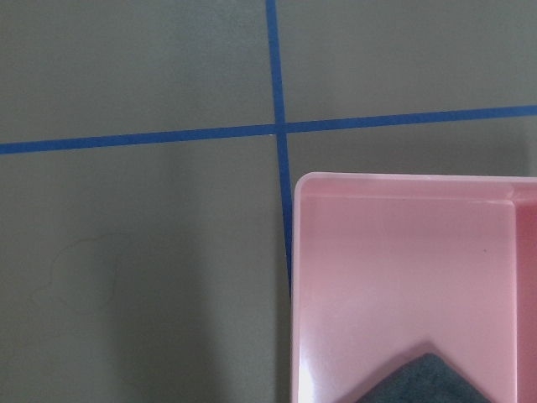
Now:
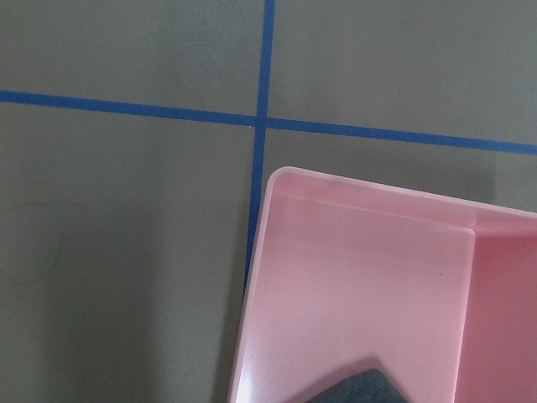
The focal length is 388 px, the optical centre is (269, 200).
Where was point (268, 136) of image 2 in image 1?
[289, 141]
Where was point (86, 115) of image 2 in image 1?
[117, 151]
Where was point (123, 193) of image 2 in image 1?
[163, 218]
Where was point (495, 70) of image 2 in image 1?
[511, 34]
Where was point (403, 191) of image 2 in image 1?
[431, 177]
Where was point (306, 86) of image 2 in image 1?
[320, 86]
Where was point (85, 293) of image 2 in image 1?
[143, 316]
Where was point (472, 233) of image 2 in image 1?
[512, 204]
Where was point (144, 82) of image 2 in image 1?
[165, 110]
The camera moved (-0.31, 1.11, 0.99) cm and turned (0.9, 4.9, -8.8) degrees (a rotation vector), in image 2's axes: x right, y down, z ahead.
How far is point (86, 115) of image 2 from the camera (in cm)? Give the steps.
Match in image 1: (117, 151)
Lens distortion: small
Without the rotation = (117, 151) rotated by (-0.9, -4.9, 8.8) degrees = (87, 129)
Parallax in y = 129 - 115 = 14 px
Pixels from centre = 129 - 200 = -71 px
Depth = (focal length · move down - pixels from centre · move ahead) / parallax = (388 · 1.11 - (-71) · 0.99) / 14 = (430.68 - (-70.29)) / 14 = 500.97 / 14 = 35.8 cm
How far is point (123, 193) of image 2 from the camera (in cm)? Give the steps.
Match in image 1: (163, 218)
Lens distortion: small
Without the rotation = (163, 218) rotated by (-0.9, -4.9, 8.8) degrees = (124, 205)
Parallax in y = 205 - 193 = 12 px
Pixels from centre = 205 - 200 = 5 px
Depth = (focal length · move down - pixels from centre · move ahead) / parallax = (388 · 1.11 - 5 · 0.99) / 12 = (430.68 - 4.95) / 12 = 425.73 / 12 = 35.5 cm
